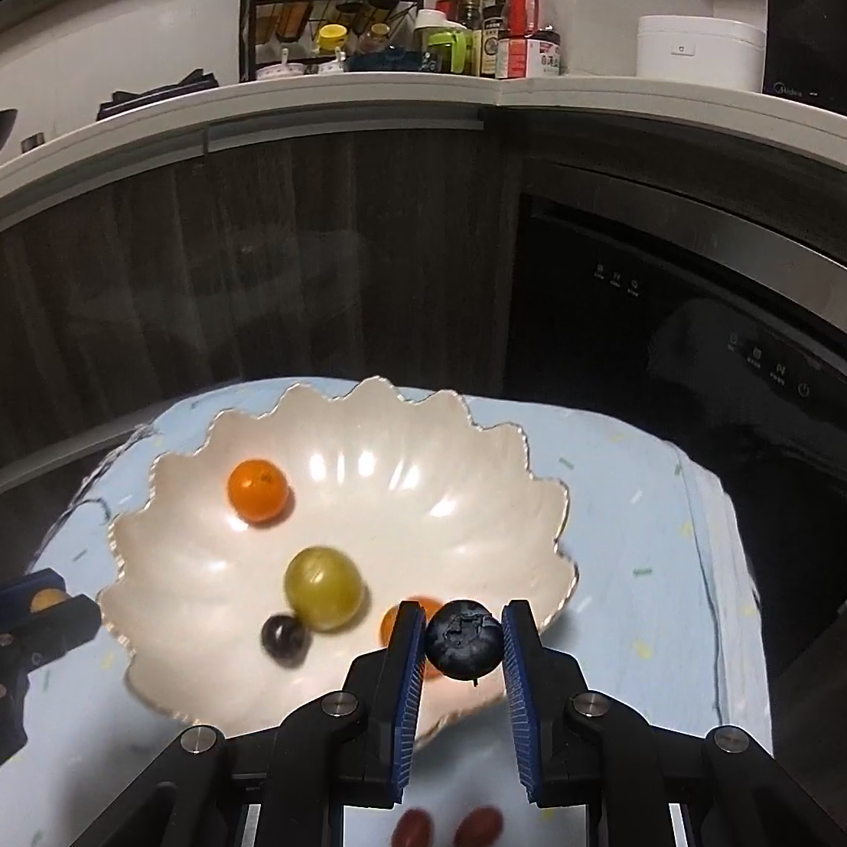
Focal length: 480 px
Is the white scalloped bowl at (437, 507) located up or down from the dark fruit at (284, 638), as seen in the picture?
up
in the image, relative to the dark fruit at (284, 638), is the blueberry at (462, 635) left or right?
right
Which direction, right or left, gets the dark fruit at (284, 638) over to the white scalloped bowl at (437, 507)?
right
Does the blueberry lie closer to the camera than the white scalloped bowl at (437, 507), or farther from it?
closer
